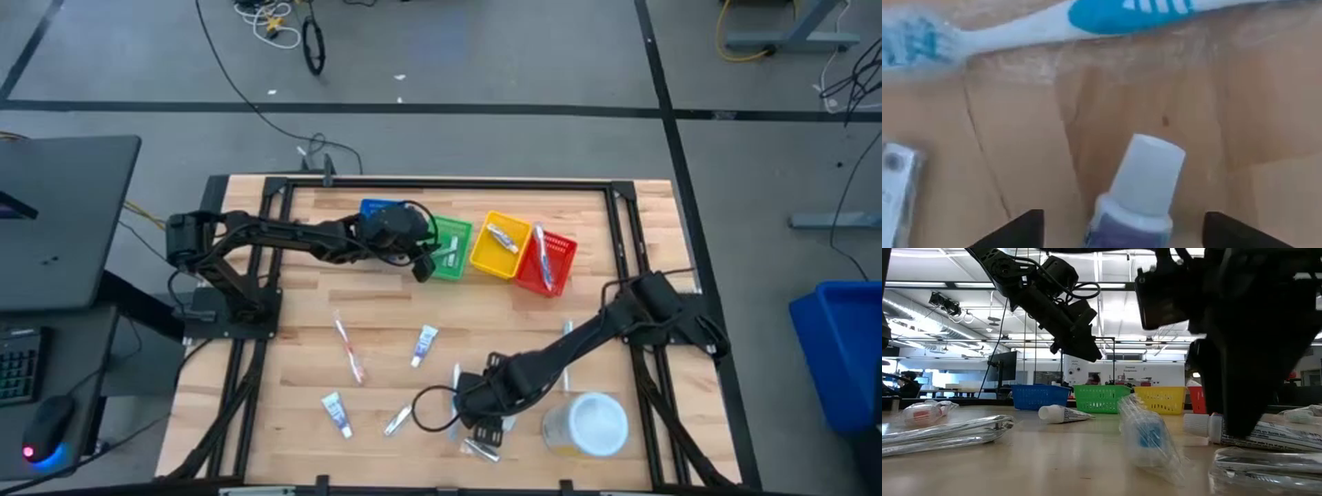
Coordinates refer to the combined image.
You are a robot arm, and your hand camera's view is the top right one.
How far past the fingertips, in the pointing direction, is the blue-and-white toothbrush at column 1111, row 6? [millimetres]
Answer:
Still 7 mm.
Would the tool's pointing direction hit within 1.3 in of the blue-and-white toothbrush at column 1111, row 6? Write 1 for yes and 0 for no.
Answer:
0
